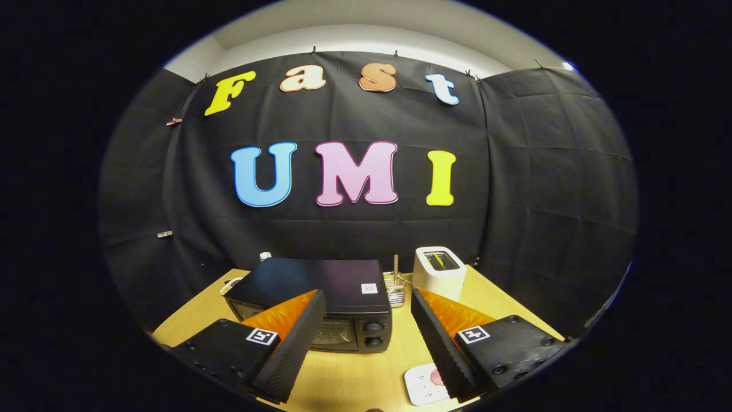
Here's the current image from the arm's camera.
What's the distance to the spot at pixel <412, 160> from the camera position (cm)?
Approx. 84.8 cm.

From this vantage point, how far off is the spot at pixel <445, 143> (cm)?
Approx. 86.6 cm.

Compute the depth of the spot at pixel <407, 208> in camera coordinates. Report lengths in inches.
Approx. 34.2 in.

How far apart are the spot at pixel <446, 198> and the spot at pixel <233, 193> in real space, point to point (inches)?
Approx. 42.2 in.

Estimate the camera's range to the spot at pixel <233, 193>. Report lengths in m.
Approx. 0.734 m.

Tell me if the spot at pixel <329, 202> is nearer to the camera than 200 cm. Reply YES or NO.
YES.

